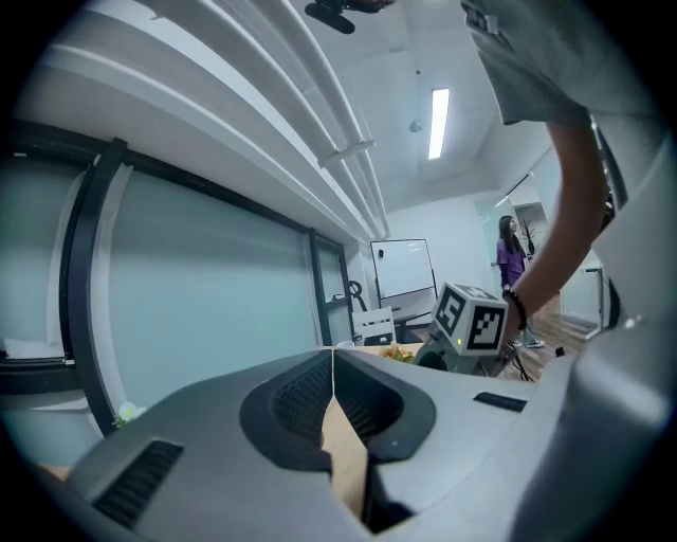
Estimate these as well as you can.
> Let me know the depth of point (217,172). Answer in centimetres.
64.4cm
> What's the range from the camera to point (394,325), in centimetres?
136.5cm
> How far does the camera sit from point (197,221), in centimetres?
66.8cm
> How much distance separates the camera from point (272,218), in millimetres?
1203mm
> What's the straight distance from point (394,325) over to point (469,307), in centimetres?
136.7cm
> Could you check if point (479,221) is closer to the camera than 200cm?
no
